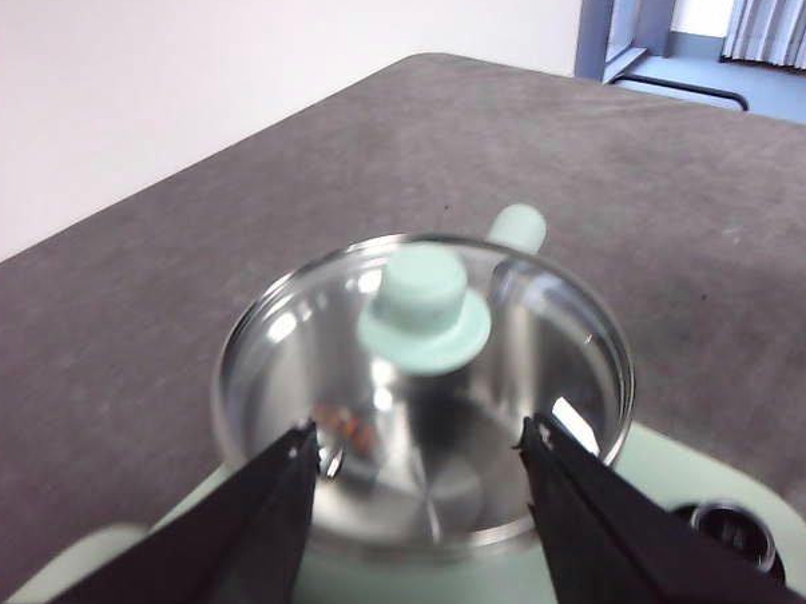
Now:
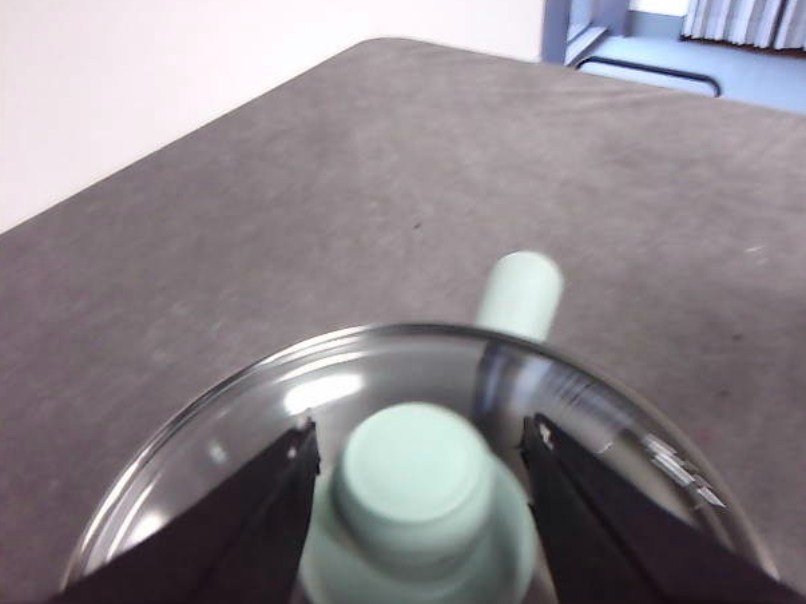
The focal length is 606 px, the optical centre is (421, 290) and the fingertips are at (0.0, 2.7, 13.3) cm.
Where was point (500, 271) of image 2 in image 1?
[501, 217]
